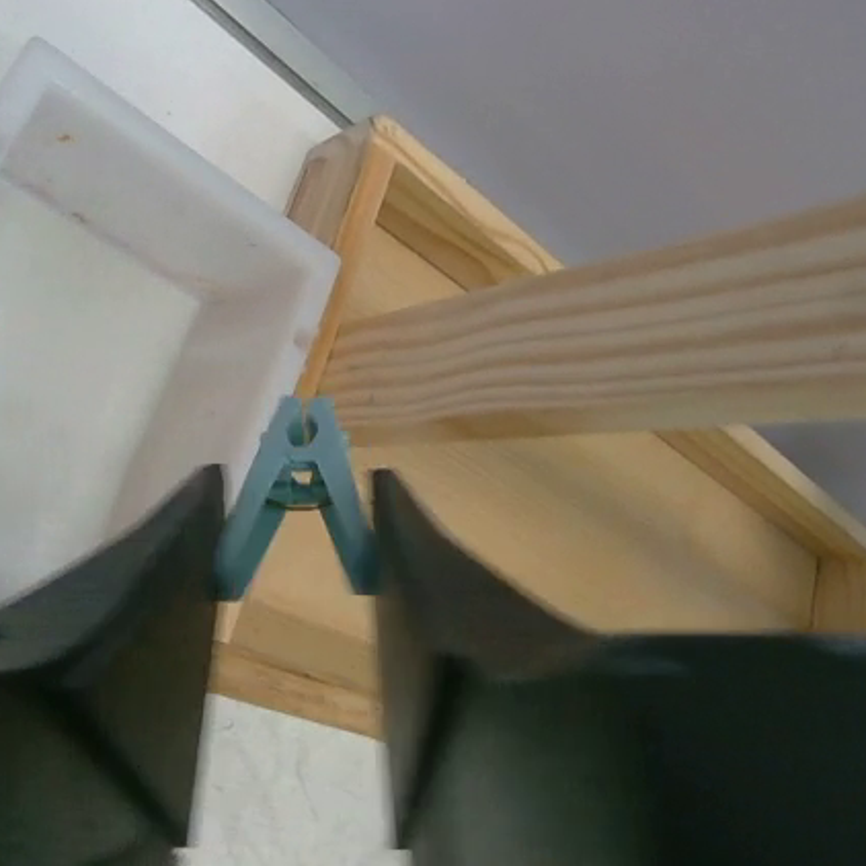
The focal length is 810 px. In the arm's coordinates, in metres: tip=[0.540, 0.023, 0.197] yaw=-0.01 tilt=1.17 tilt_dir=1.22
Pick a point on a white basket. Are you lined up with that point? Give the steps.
White basket: at (95, 329)
Where the gripper would land if lowered straight down: (303, 483)
Offset right in the picture ~ 0.021 m (measured in the arm's xy plane; from this camera angle, the point appears left of the landing spot)
Offset up in the picture ~ 0.064 m
Picture right, in the arm's axes = (cos(yaw), sin(yaw)) = (cos(-0.01), sin(-0.01)) = (1.000, -0.010)
Picture up, in the arm's axes = (-sin(yaw), cos(yaw)) = (0.010, 1.000)
Move = offset right * picture right + offset up * picture up = 0.021 * (1.000, -0.010) + 0.064 * (0.010, 1.000) = (0.022, 0.064) m
Target = tip + move = (0.540, 0.023) + (0.022, 0.064) = (0.562, 0.087) m
Length of the move = sqrt(0.022**2 + 0.064**2) = 0.068 m
Lined up (within 0.02 m)? 0.068 >= 0.02, so no
